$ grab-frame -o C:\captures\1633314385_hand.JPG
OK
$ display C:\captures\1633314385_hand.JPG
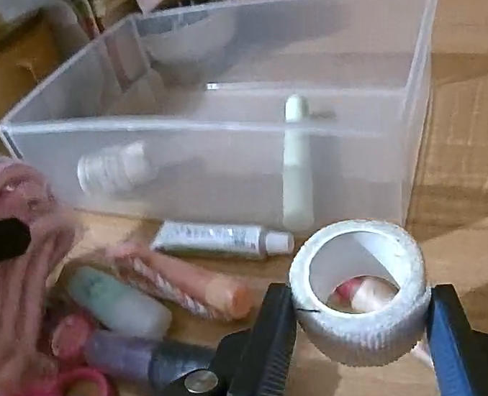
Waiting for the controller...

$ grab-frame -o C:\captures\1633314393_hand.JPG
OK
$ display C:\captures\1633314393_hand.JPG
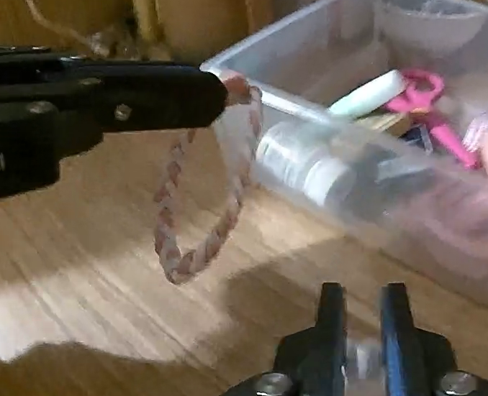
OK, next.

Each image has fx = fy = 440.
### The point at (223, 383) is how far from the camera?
18.1 cm

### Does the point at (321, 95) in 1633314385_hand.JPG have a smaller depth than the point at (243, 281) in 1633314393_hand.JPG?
No

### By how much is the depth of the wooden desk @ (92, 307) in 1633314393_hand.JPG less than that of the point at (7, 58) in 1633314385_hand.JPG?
10.7 cm

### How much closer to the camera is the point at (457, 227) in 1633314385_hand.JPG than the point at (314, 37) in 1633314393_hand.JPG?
5.6 cm

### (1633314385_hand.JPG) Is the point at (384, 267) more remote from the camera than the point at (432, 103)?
No

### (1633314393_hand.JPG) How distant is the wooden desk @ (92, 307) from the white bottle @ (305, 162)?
13.3 cm

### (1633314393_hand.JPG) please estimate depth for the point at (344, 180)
19.2 cm

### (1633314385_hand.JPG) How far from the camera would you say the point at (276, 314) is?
10.5 cm

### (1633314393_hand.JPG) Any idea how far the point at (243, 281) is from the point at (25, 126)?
14.6 cm

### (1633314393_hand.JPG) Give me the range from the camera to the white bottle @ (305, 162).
20.4 cm

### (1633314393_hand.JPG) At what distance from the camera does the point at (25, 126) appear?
9.2 cm

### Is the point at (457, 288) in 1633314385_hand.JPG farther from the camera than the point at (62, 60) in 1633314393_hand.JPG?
Yes

